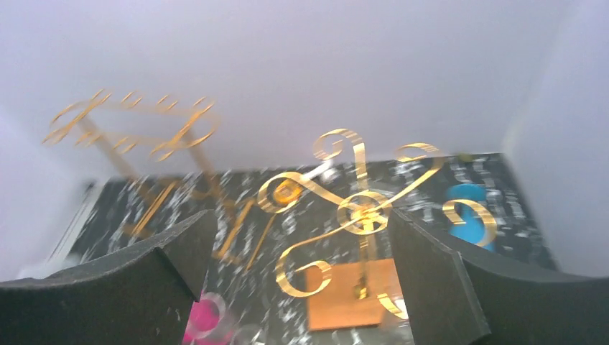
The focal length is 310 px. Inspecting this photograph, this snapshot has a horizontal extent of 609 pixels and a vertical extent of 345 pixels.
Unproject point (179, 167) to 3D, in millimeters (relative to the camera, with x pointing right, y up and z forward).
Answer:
(-355, 22, 875)

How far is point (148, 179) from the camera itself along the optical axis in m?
0.90

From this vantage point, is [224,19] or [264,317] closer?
[224,19]

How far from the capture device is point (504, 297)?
6.3cm

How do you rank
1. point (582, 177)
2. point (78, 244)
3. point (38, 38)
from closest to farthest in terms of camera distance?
point (582, 177) < point (38, 38) < point (78, 244)

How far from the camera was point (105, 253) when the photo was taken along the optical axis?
760mm

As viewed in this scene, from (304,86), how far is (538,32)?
1.453 feet

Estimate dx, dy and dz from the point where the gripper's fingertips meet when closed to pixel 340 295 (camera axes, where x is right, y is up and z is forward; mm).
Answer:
(71, -213, 452)

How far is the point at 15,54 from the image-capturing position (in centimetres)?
62.0

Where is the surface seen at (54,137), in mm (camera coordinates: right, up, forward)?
(-652, 99, 800)

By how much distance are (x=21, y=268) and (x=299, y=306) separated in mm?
661

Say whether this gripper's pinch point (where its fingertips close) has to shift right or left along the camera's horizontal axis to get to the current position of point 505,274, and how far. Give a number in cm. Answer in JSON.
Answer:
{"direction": "right", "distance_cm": 4.6}

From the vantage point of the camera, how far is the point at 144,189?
2.873 ft

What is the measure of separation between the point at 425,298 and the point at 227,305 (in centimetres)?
61.0

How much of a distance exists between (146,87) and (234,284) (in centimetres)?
46.7

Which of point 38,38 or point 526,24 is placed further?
point 38,38

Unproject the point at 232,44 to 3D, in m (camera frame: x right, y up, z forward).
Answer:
(-0.140, 0.252, 0.596)

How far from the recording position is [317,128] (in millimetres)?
754

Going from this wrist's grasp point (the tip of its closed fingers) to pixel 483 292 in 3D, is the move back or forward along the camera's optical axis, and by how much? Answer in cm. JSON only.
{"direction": "back", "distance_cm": 7.8}

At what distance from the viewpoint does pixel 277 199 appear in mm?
767

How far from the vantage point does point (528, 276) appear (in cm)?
6.6

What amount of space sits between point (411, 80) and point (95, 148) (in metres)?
0.81

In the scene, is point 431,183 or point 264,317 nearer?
point 264,317

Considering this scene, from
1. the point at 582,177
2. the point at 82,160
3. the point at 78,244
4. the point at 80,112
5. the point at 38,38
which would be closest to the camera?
the point at 582,177

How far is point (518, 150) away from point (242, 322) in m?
0.72

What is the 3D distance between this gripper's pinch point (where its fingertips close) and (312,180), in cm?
65.8

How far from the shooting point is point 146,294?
3.34 inches
